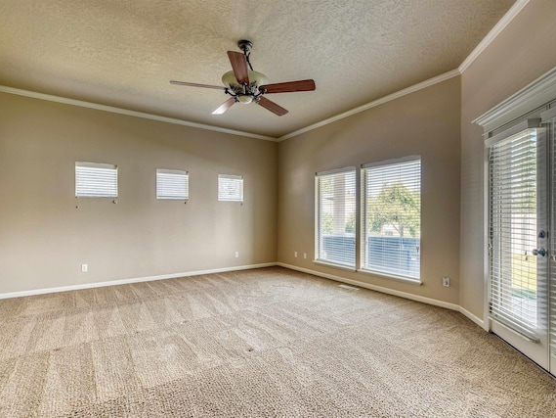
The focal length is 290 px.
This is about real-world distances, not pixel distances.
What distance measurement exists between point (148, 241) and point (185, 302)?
187cm

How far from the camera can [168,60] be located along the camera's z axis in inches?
137

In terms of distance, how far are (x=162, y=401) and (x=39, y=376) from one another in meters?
1.13

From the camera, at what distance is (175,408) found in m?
1.91

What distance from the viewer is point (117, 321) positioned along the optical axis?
136 inches

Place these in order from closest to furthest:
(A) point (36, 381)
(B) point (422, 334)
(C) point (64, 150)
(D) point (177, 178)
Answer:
(A) point (36, 381), (B) point (422, 334), (C) point (64, 150), (D) point (177, 178)

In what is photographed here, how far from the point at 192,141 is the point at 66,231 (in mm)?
2704

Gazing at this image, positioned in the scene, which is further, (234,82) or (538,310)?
(234,82)

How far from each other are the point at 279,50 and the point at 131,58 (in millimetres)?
1763

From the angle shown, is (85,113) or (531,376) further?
(85,113)

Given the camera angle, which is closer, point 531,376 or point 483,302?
point 531,376

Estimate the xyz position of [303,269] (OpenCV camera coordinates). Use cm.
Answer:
(55, 130, 627)

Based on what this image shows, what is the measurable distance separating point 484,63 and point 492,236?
6.16 ft

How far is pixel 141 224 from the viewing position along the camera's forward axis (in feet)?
17.7

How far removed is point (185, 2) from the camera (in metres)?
2.52

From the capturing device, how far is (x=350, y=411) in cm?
188

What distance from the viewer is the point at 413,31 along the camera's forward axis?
2.93 m

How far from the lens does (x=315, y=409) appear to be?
190cm

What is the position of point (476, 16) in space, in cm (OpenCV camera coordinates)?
(184, -179, 270)

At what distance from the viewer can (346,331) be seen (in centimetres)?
315

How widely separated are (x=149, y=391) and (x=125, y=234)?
146 inches

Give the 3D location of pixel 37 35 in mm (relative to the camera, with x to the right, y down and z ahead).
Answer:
(-2481, -1785, 3014)

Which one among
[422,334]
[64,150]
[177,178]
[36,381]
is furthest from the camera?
[177,178]
